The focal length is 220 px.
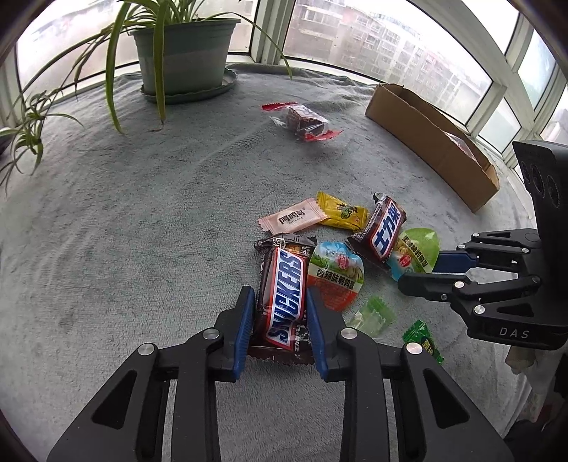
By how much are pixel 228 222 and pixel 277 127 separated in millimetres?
136

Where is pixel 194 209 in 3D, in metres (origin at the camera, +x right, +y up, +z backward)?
(-0.061, 0.020, -0.148)

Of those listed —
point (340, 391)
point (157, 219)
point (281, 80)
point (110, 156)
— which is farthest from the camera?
point (281, 80)

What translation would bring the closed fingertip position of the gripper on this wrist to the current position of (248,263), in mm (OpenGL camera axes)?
(-19, 18, -5)

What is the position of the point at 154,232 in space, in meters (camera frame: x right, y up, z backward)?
(-0.085, 0.002, -0.132)

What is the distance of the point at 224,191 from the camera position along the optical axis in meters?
0.161

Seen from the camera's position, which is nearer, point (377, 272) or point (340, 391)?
point (340, 391)

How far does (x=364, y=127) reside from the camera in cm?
27.2

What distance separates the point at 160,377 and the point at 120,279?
0.264ft

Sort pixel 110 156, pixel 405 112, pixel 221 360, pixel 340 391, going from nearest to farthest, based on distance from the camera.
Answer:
1. pixel 221 360
2. pixel 340 391
3. pixel 110 156
4. pixel 405 112

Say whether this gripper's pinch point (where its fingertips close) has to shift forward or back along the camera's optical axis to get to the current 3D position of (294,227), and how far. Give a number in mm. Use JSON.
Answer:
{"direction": "forward", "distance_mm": 20}

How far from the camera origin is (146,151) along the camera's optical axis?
0.170 metres

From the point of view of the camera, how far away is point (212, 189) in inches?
6.29

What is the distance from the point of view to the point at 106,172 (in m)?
0.149

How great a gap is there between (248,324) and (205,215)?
86mm

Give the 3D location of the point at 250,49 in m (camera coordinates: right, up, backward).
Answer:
(-0.060, 0.385, -0.324)

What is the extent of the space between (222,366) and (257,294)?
5.4cm

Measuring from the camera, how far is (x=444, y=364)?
11.6 cm

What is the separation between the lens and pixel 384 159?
0.237 m

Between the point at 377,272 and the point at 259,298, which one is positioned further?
the point at 377,272

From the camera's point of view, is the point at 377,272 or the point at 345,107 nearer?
the point at 377,272

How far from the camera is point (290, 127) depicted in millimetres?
213

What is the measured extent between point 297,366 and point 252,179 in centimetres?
14.0

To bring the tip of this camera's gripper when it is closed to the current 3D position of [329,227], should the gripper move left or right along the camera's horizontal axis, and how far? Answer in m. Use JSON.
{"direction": "right", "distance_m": 0.038}

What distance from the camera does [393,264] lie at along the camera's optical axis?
145 mm

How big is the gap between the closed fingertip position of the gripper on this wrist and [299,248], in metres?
0.030

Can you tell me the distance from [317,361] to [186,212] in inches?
4.93
